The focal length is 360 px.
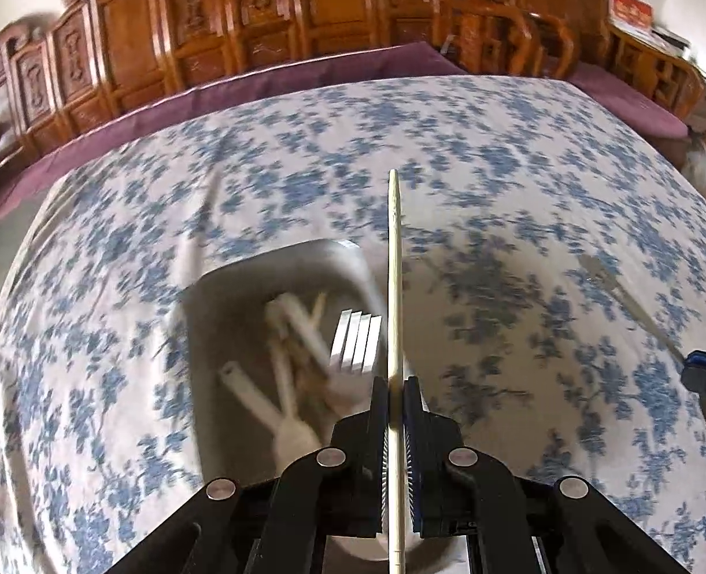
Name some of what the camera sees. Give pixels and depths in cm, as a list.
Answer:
- grey rectangular tray [212,288]: 23.0 cm
- pale chopstick [394,276]: 14.0 cm
- fork [359,340]: 21.1 cm
- spoon [623,300]: 24.6 cm

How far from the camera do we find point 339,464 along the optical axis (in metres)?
0.076

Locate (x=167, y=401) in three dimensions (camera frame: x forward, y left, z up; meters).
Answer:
(0.229, 0.140, -0.082)

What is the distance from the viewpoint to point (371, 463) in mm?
76

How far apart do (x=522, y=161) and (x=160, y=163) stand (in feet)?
1.587

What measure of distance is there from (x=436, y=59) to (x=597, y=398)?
1.018 meters

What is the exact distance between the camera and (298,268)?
24.6cm

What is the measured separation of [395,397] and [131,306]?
0.927 ft

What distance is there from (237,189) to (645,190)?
0.511 metres

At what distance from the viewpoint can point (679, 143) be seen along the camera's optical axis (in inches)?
29.08

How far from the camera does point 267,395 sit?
21.4 centimetres

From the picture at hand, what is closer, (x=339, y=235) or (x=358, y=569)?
(x=358, y=569)

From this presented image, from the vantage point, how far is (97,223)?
37.4 cm

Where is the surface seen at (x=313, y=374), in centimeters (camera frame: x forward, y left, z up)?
(22.7, 2.7, -5.6)

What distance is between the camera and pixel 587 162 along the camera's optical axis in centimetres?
37.3

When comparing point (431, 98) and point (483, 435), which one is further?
point (431, 98)

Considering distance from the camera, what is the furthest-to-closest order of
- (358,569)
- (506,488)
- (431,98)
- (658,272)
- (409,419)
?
(431,98)
(658,272)
(358,569)
(409,419)
(506,488)

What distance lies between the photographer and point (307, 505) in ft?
0.206
